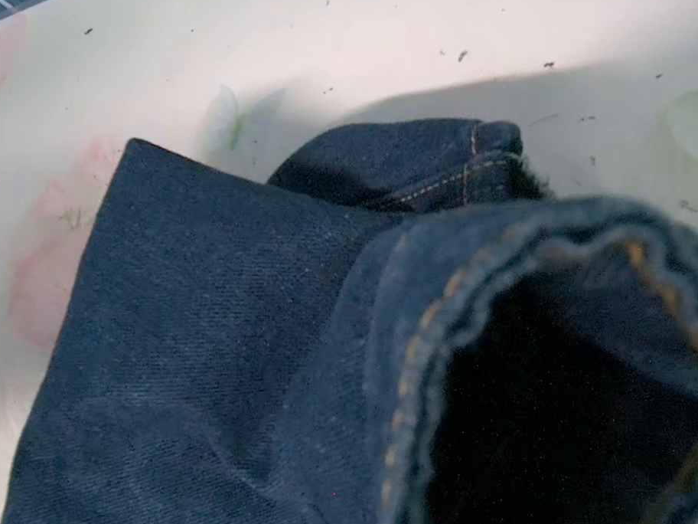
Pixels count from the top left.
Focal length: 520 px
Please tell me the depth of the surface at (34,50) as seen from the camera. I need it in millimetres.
Maybe 359 millimetres.
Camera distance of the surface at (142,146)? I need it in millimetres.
About 183 millimetres from the camera.
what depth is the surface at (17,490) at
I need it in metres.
It's roughly 0.168 metres from the lens.
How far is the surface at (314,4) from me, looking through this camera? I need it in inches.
Its depth is about 9.9 inches.
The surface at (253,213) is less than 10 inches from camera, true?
yes
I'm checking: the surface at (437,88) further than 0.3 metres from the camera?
no
